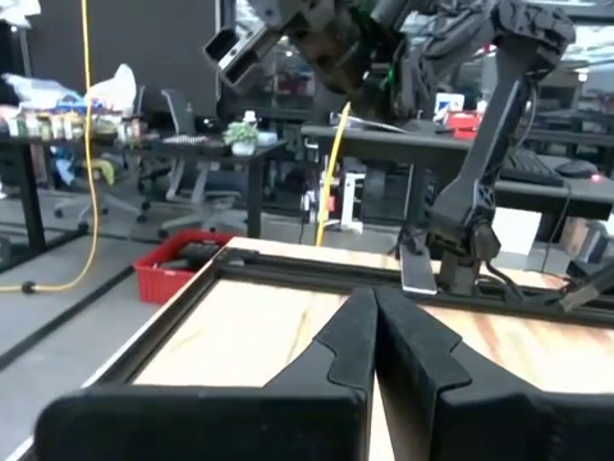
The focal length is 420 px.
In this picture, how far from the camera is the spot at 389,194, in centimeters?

About 367.6 centimeters.

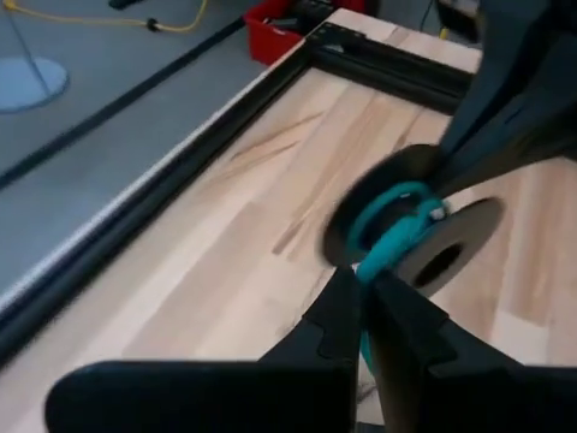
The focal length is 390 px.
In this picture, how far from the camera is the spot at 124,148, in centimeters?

About 158.0 centimeters.

